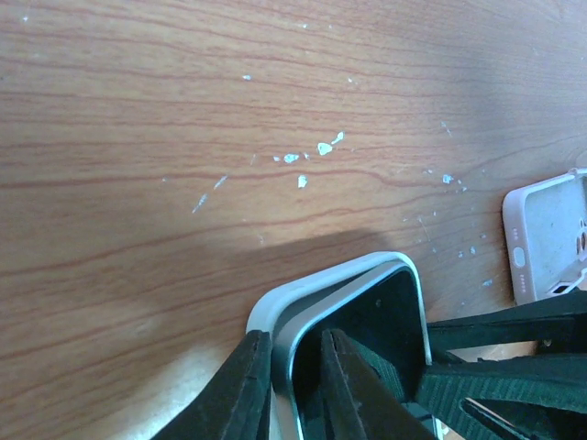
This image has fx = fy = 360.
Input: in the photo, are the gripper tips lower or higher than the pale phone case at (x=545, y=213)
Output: lower
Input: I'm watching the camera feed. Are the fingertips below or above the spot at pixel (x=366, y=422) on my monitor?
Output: above
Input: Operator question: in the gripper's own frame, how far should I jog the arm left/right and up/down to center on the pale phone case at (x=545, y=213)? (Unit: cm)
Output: right by 17.0, then down by 2.4
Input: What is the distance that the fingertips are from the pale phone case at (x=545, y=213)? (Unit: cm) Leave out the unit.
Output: 22.9
